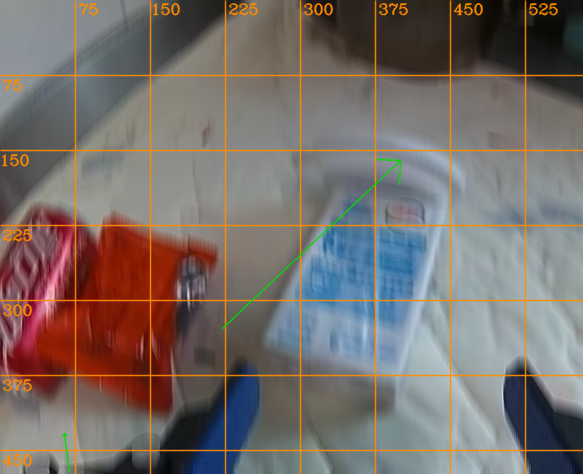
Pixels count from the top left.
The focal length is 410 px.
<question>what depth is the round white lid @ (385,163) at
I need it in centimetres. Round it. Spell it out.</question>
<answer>twenty centimetres</answer>
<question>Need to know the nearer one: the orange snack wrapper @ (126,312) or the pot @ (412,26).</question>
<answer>the orange snack wrapper</answer>
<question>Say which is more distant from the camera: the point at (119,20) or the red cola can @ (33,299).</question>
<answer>the point at (119,20)</answer>
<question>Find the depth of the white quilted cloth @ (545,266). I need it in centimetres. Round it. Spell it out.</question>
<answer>twenty-two centimetres</answer>
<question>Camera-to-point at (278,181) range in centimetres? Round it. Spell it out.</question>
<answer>thirty-one centimetres</answer>
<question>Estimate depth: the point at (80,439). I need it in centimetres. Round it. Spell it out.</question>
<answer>twenty centimetres</answer>
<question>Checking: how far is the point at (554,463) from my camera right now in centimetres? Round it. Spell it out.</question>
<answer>six centimetres</answer>
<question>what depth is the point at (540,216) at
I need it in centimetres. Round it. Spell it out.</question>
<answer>twenty-five centimetres</answer>
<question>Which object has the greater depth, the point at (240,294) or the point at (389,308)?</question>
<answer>the point at (240,294)</answer>
